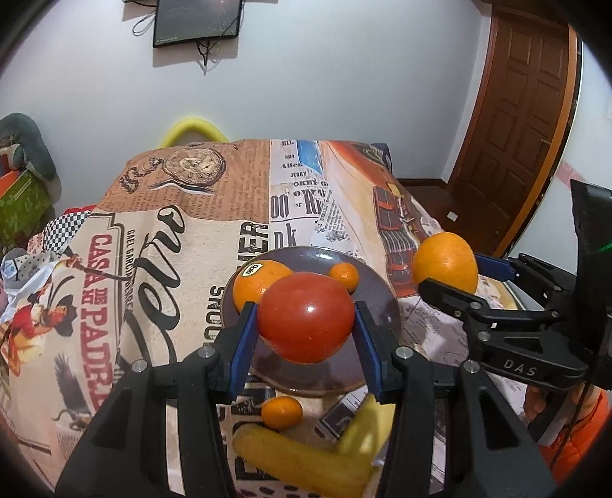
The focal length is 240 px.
Looking at the red tomato near (305, 316) and point (251, 50), the one further back is point (251, 50).
From the dark plate near (378, 295) to the printed tablecloth near (152, 245) it is 11.2 inches.
The dark plate near (378, 295) appears at a camera distance of 10.6 inches.
Between point (417, 175) and the red tomato near (305, 316), the distance is 82.5 inches.
Seen from the camera, point (236, 284) lies at a depth of 8.2 inches.
